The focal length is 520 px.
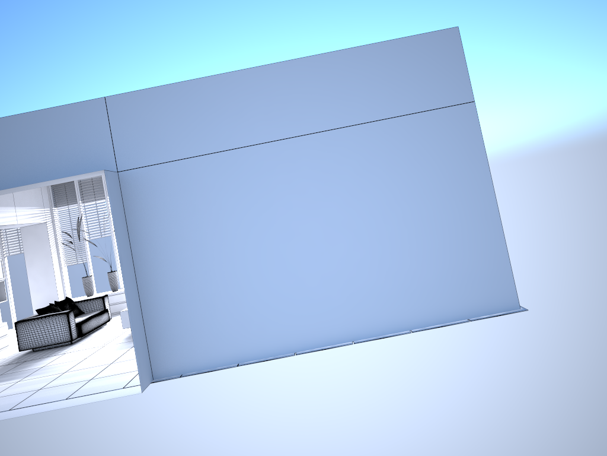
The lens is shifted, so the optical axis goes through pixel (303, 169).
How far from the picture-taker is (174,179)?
560 cm

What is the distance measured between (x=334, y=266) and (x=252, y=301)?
36.7 inches

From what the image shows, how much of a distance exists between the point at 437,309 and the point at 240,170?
2.53m

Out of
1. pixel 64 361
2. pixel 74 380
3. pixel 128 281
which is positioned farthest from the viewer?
pixel 64 361

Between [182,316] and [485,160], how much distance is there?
360 centimetres

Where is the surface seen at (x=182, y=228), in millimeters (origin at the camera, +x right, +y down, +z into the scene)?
(-1284, 622, 5562)

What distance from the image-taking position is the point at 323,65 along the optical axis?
222 inches

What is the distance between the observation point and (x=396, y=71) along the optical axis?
5619 millimetres

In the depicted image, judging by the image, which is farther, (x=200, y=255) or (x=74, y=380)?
(x=74, y=380)

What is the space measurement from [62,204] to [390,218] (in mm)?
9109

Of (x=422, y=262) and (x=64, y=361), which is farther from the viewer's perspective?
(x=64, y=361)

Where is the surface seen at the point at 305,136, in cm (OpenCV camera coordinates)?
(2, -35, 559)

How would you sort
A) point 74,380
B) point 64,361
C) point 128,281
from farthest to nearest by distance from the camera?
point 64,361
point 74,380
point 128,281

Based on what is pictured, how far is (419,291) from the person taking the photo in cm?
546

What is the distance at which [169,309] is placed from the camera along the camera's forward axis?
5.51m

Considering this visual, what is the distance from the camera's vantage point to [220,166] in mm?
5597

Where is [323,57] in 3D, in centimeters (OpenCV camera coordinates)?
(21, -121, 565)

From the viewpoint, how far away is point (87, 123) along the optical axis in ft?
18.6

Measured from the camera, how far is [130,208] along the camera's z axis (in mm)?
5590

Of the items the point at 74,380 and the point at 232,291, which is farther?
the point at 74,380

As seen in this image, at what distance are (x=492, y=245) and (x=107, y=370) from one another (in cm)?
469

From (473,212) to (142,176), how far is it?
11.6ft

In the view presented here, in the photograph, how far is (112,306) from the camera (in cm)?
1108
